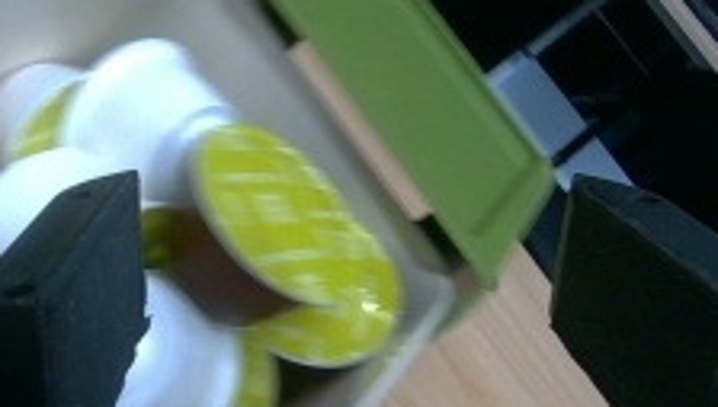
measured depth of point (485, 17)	1.834 m
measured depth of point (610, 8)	1.718 m
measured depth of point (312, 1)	0.231 m
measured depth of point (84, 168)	0.165 m
